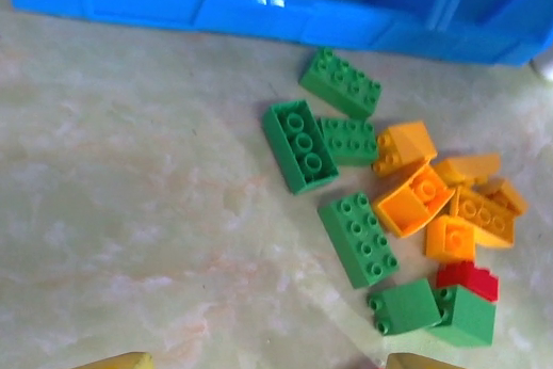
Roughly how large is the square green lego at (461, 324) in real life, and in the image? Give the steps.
True size ≈ 4.3 cm
Edges: (459, 345), (467, 289)
Apparent size = sqrt((467 - 459)^2 + (345 - 289)^2) = 57 px
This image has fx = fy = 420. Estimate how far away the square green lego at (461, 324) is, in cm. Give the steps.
Depth = focal length * true size / apparent size = 420 * 4.3 / 57 = 31.7 cm
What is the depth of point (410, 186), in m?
0.309
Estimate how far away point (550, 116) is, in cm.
47.2
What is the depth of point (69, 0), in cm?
24.6
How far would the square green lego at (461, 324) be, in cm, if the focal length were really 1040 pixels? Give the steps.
Depth = focal length * true size / apparent size = 1040 * 4.3 / 57 = 78.5 cm
